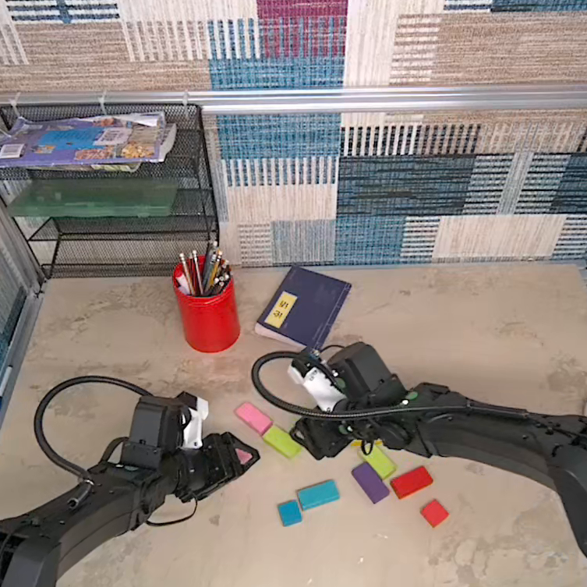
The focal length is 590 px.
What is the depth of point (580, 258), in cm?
127.2
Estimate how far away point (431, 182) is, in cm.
112.3
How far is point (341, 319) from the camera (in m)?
1.160
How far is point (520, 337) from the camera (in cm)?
112.3
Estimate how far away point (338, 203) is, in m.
1.158
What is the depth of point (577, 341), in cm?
112.6
